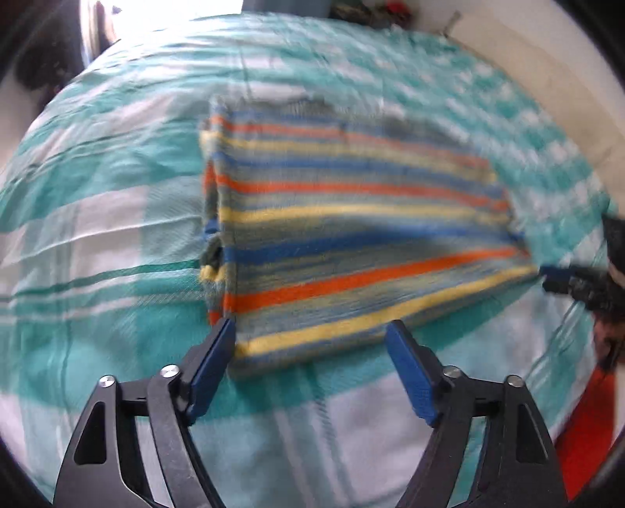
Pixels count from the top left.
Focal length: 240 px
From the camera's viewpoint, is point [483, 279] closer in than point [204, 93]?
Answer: Yep
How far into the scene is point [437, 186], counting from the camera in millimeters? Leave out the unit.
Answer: 252
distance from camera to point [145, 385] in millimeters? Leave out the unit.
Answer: 60
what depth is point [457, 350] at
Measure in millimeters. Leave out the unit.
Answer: 151
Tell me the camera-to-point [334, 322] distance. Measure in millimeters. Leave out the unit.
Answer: 143
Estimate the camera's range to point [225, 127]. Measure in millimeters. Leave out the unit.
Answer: 222
